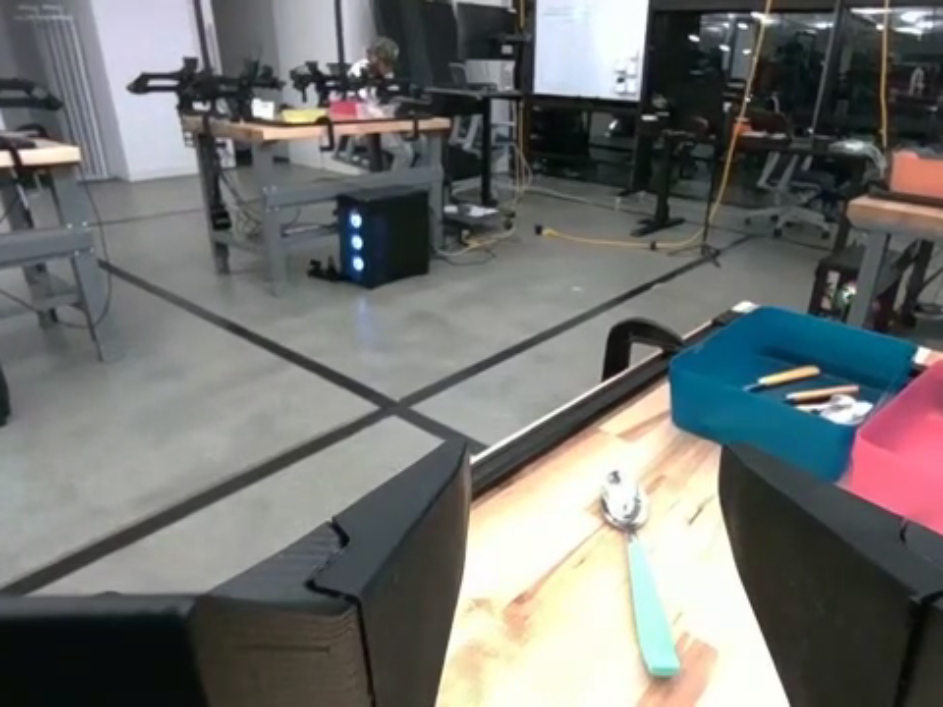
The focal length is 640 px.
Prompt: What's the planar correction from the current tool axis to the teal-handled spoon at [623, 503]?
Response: Right 5.7 centimeters, down 22.3 centimeters

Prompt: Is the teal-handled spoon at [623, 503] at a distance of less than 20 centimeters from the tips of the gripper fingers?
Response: No

